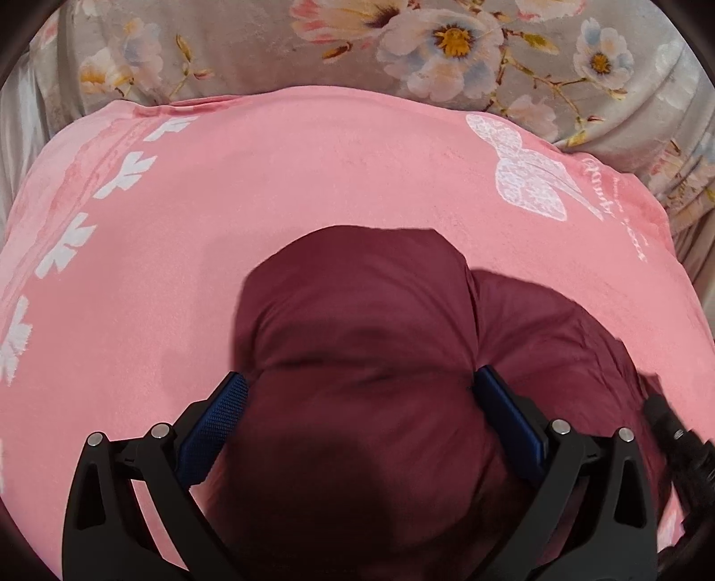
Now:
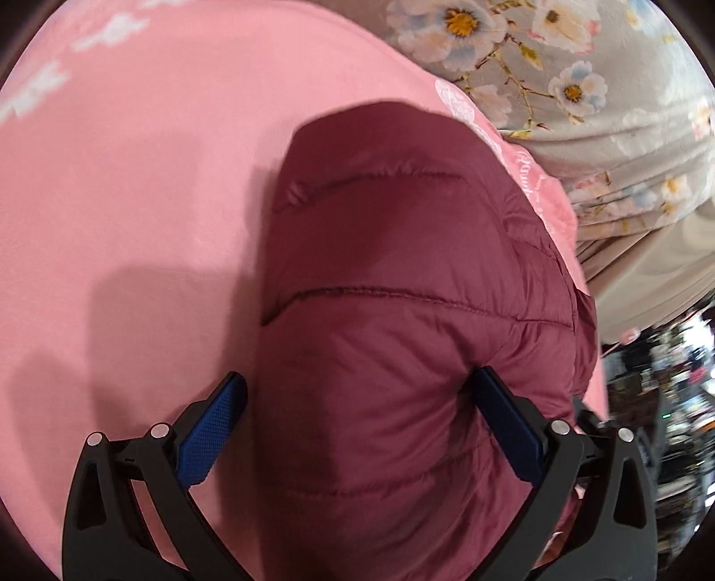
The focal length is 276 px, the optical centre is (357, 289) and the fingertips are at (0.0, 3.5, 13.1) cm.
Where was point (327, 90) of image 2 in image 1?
[332, 181]
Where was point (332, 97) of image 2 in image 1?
[338, 188]
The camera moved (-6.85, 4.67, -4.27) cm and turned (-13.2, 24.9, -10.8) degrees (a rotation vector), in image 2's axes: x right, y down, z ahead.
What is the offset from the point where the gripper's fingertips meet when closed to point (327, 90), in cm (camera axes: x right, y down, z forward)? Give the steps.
Same point in image 1: (332, 181)
Lens distortion: noticeable, but triangulation still works here
Without the rotation = (332, 181) rotated by (13.2, -24.9, 10.8) degrees = (219, 58)
Shift in x = 219 - 327 = -108 px
Pixels from centre = 219 - 357 = -138 px
Depth = (focal length · move right - pixels from centre · move ahead) / shift = (276 · (-6.85) - (-138) · (-4.27)) / (-108) = (-1890.6 - 589.26) / (-108) = -2479.86 / (-108) = 23.0 cm
Right of the camera ≈ -3.1 cm
Down from the camera ≈ -20.7 cm
From the fingertips = (right, down, depth) - fingertips = (-3.1, -20.7, 23.0) - (0.0, 3.5, 13.1) = (-3.1, -24.2, 9.9) cm
Between the fingers? no
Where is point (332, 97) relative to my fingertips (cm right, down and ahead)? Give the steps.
Same point in image 1: (338, 188)
Lens distortion: noticeable, but triangulation still works here
Without the rotation = (338, 188) rotated by (13.2, -24.9, 10.8) degrees = (227, 72)
Shift in x = 227 - 332 = -105 px
Pixels from centre = 227 - 357 = -130 px
Depth = (focal length · move right - pixels from centre · move ahead) / shift = (276 · (-6.85) - (-130) · (-4.27)) / (-105) = (-1890.6 - 555.1) / (-105) = -2445.7 / (-105) = 23.3 cm
Right of the camera ≈ -2.6 cm
Down from the camera ≈ -19.9 cm
From the fingertips = (right, down, depth) - fingertips = (-2.6, -19.9, 23.3) - (0.0, 3.5, 13.1) = (-2.6, -23.4, 10.2) cm
Between the fingers? no
